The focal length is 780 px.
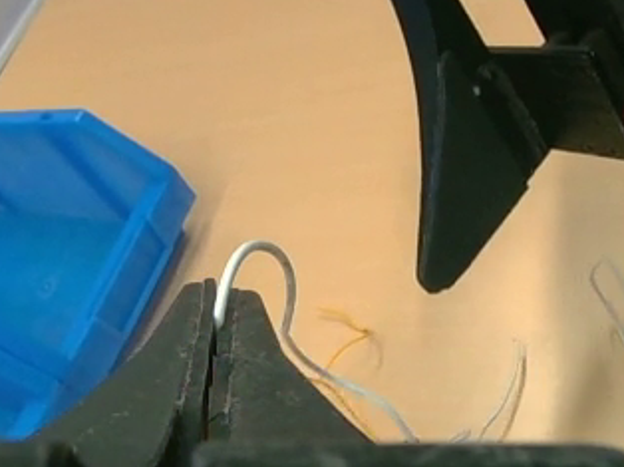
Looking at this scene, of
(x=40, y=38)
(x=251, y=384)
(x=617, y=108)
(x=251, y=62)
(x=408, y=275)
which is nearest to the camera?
(x=251, y=384)

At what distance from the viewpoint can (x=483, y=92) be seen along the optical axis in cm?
29.1

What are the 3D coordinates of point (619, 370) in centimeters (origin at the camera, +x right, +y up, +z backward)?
(14.1, -6.3, -37.0)

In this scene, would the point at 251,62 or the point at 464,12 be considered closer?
the point at 464,12

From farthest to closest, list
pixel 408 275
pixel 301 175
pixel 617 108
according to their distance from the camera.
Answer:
pixel 301 175, pixel 408 275, pixel 617 108

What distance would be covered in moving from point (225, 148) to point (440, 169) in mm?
312

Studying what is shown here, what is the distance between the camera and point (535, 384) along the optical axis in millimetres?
381

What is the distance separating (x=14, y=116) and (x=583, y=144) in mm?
365

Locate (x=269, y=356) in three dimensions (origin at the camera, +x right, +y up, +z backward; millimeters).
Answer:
(-6, -17, -106)

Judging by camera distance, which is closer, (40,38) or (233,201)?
(233,201)

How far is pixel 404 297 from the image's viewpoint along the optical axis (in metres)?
0.439

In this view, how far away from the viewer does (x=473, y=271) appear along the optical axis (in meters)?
0.431

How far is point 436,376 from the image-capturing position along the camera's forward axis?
0.403 m

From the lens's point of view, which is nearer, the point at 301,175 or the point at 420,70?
the point at 420,70

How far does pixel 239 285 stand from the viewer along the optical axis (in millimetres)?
489

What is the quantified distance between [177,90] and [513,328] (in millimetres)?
362

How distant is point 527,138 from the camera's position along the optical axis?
1.011 feet

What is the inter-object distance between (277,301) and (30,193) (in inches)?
9.22

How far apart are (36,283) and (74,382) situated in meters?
0.150

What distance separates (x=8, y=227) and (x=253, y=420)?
581mm

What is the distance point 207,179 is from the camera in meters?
0.561

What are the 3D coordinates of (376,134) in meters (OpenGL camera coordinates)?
(0.042, 0.066, -0.523)

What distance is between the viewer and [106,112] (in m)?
0.664
